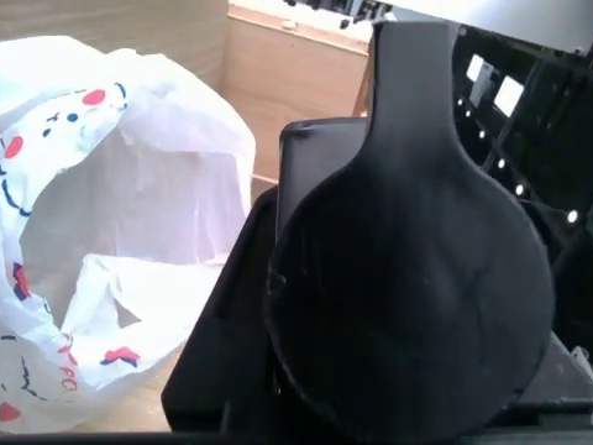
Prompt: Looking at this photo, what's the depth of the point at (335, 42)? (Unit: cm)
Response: Approximately 69 centimetres

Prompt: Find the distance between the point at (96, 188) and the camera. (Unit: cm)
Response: Approximately 42 centimetres

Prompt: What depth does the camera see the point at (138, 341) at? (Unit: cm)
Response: Approximately 34 centimetres

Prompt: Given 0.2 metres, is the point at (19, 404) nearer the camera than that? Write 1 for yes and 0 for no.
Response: 0

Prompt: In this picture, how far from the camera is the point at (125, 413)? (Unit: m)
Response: Approximately 0.52 metres

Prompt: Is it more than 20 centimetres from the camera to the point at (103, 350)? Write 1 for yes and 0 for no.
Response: 1

